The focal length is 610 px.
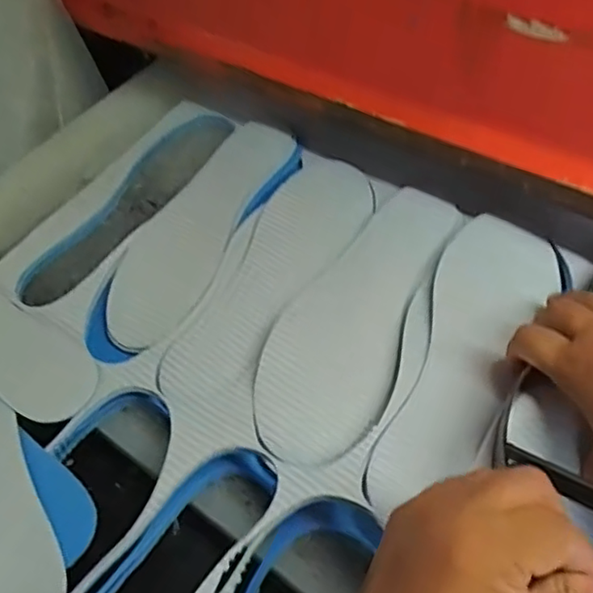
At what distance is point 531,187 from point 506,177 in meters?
0.02

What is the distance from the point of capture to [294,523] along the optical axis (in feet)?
1.22

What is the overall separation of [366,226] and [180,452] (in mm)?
237

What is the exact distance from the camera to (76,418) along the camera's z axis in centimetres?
42.9

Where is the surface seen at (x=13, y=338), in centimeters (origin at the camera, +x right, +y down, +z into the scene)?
(-23.4, 3.5, 50.5)

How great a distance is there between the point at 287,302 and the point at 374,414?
0.11 m

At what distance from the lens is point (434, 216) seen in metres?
0.50

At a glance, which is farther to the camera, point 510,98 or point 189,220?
point 189,220

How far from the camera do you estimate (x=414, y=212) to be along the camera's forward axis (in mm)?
505

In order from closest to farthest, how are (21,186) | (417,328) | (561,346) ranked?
(561,346)
(417,328)
(21,186)

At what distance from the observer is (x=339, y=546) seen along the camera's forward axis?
393mm

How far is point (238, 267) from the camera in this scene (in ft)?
1.62

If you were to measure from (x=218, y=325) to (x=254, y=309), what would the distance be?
0.03 meters

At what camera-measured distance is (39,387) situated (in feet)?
1.61

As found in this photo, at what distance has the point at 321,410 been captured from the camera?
1.348ft

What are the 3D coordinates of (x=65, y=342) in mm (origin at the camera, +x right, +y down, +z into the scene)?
(-185, 37, 488)

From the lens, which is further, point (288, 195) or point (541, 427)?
point (288, 195)

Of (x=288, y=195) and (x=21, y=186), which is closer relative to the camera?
(x=288, y=195)

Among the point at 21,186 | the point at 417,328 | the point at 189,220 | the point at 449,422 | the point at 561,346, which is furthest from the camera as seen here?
the point at 21,186

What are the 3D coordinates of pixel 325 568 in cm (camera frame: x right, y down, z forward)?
(1.8, 17.2, 38.5)

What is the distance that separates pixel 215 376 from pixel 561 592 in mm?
255

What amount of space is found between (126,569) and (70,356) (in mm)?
180

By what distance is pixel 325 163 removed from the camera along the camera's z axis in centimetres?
56.6
